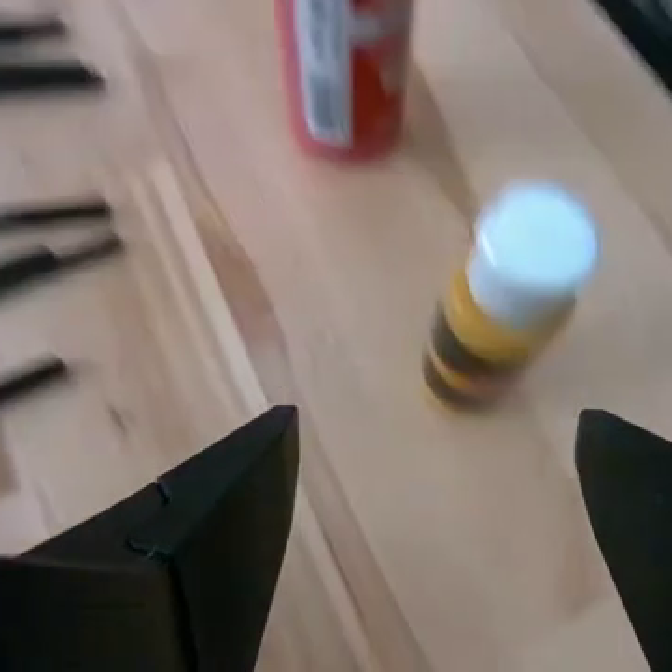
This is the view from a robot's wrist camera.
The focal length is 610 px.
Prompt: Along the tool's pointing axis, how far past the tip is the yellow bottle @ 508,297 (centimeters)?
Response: 4.0 centimeters

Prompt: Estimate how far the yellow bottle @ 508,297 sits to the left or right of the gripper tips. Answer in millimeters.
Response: 19 millimeters to the right

